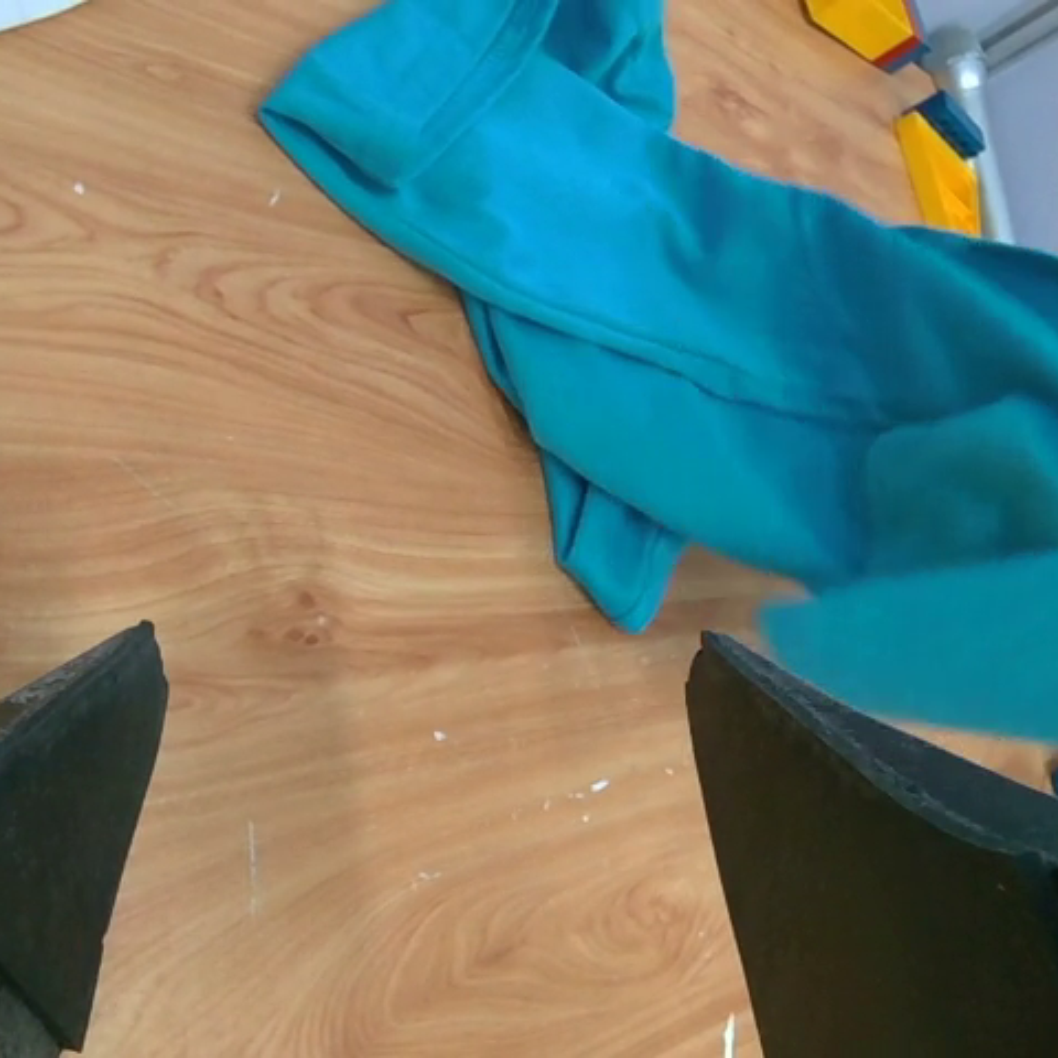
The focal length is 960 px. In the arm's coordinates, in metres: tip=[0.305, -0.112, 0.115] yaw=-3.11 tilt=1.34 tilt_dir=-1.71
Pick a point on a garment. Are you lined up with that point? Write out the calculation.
Garment: pixel (913, 413)
Spot straight below the gripper: (155, 746)
Gap right in the image ≈ 0.216 m
Gap up in the image ≈ 0.125 m
Image right, in the arm's axes = (cos(yaw), sin(yaw)) = (cos(-3.11), sin(-3.11)) = (-1.000, -0.032)
Image up, in the arm's axes = (-sin(yaw), cos(yaw)) = (0.032, -1.000)
Move = gap right × image right + gap up × image up = 0.216 × (-1.000, -0.032) + 0.125 × (0.032, -1.000) = (-0.212, -0.132) m
New position = tip + move = (0.305, -0.112) + (-0.212, -0.132) = (0.093, -0.244) m
Length of the move = √((-0.212)² + (-0.132)²) = 0.250 m
Lined up (within 0.02 m)? 0.250 ≥ 0.02, so no
